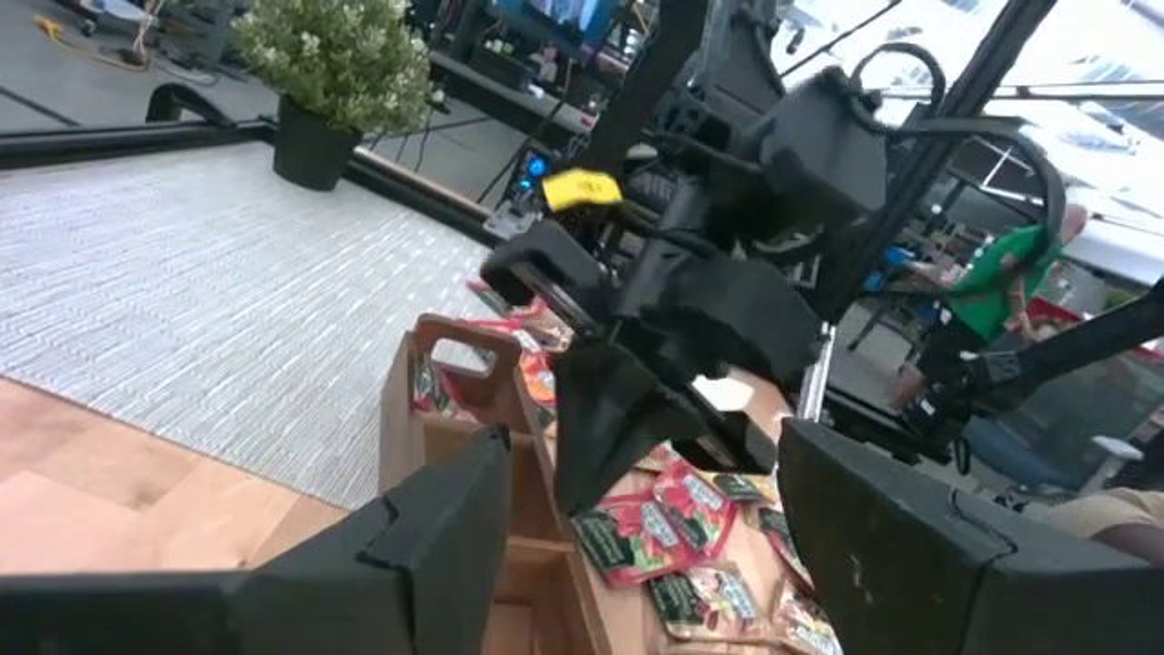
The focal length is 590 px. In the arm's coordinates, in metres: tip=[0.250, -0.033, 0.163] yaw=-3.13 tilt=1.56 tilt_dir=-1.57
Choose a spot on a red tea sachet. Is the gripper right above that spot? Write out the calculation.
Red tea sachet: at (697, 506)
Going straight down, the gripper lands: below the image
Error right in the image ≈ 0.156 m
Error up in the image ≈ 0.256 m
Image right, in the arm's axes = (cos(yaw), sin(yaw)) = (cos(-3.13), sin(-3.13)) = (-1.000, -0.012)
Image up, in the arm's axes = (-sin(yaw), cos(yaw)) = (0.012, -1.000)
Move = error right · image right + error up · image up = 0.156 · (-1.000, -0.012) + 0.256 · (0.012, -1.000) = (-0.153, -0.258) m
Goal = tip + move = (0.250, -0.033) + (-0.153, -0.258) = (0.097, -0.291) m
Length of the move = √((-0.153)² + (-0.258)²) = 0.300 m
Lined up (within 0.02 m)? 0.300 ≥ 0.02, so no
